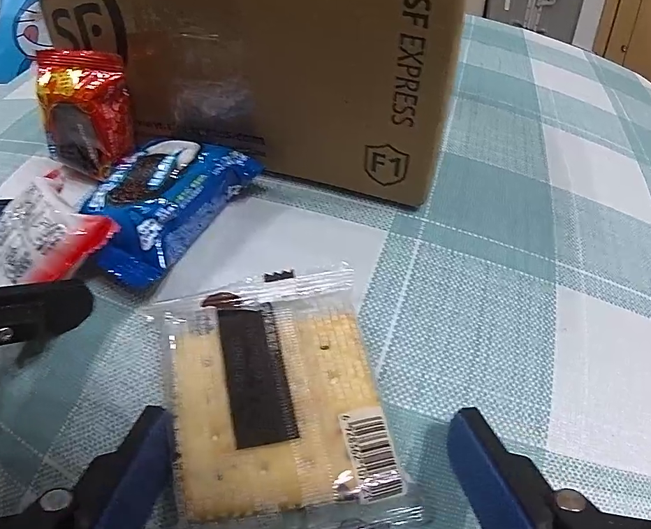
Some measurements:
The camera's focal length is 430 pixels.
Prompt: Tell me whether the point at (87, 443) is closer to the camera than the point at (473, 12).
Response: yes

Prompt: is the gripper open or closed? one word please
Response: open

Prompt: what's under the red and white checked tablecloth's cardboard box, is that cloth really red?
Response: no, the cloth is green and white

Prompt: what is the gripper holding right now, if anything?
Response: it doesn't seem to be holding anything, though a clear packet of crackers sits between its fingers.

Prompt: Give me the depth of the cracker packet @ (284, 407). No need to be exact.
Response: Depth: 5 inches.

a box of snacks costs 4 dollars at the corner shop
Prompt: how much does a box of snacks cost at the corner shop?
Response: a box of snacks costs 4 dollars there.

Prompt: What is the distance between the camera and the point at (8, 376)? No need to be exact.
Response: Approximately 5 inches.

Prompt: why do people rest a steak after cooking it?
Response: resting helps the meat hold on to its juices when you cut it.

